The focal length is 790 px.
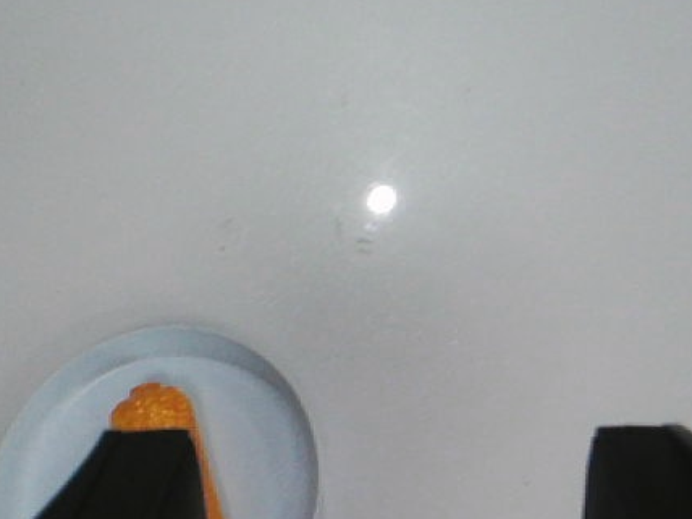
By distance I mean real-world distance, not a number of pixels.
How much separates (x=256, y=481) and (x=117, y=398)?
0.319 feet

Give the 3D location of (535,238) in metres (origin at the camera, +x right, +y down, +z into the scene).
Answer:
(0.122, -0.013, 0.507)

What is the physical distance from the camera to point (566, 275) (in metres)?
0.495

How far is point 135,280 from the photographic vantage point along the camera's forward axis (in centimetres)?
50.8

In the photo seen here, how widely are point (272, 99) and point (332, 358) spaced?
193mm

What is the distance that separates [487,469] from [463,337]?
0.080 m

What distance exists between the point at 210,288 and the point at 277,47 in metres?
0.188

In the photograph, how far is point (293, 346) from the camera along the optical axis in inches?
19.08

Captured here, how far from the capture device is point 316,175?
1.747ft

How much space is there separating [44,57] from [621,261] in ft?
1.384

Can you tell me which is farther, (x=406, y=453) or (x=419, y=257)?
(x=419, y=257)

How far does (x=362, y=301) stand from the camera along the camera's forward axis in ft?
1.623

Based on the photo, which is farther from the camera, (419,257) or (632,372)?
(419,257)

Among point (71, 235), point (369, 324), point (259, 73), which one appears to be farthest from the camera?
point (259, 73)

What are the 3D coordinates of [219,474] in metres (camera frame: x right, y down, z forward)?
(-0.072, 0.123, 0.456)

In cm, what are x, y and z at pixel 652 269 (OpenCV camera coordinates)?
(19.2, 0.6, 49.4)

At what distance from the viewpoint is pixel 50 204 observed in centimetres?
53.3

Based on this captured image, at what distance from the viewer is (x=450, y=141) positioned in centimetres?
53.8

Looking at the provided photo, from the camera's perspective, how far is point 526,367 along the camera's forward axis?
18.61 inches

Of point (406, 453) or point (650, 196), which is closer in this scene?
point (406, 453)

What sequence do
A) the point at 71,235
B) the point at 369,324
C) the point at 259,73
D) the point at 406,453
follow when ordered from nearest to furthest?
the point at 406,453, the point at 369,324, the point at 71,235, the point at 259,73

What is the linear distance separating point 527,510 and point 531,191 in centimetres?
20.2

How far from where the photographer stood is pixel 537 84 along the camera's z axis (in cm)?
55.3
